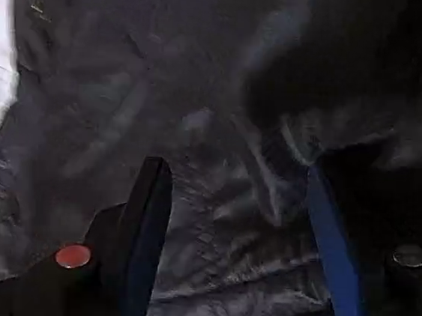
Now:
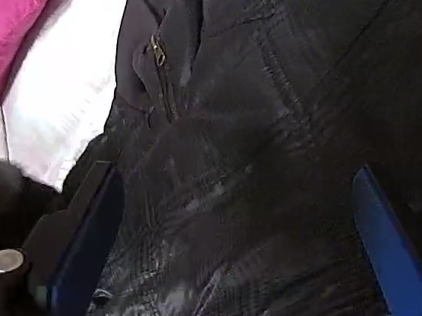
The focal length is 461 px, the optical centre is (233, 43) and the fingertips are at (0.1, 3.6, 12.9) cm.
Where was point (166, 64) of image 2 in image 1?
[50, 24]
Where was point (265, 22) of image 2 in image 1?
out of view
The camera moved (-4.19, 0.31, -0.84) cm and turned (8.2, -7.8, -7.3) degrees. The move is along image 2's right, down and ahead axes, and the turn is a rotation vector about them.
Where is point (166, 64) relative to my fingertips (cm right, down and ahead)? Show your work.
Same point in image 1: (50, 24)
Lens distortion: too large to triangulate
Depth by eye ≈ 34.4 cm
Right of the camera = (x - centre x) * depth / focal length = (166 - 233) * 34.4 / 461 = -5.0 cm
Down from the camera = (y - centre y) * depth / focal length = (64 - 43) * 34.4 / 461 = 1.6 cm
Offset = (right, down, depth) - fingertips = (-5.0, 1.6, 34.4) - (0.1, 3.6, 12.9) = (-5.1, -2.0, 21.5) cm
Between the fingers? no
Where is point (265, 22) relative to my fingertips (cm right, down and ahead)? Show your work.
Same point in image 1: out of view, so can't triangulate
Depth by eye ≈ 25.5 cm
Right of the camera = (x - centre x) * depth / focal length = (265 - 233) * 25.5 / 461 = 1.8 cm
Down from the camera = (y - centre y) * depth / focal length = (22 - 43) * 25.5 / 461 = -1.2 cm
Offset = (right, down, depth) - fingertips = (1.8, -1.2, 25.5) - (0.1, 3.6, 12.9) = (1.7, -4.8, 12.6) cm
Between the fingers? no
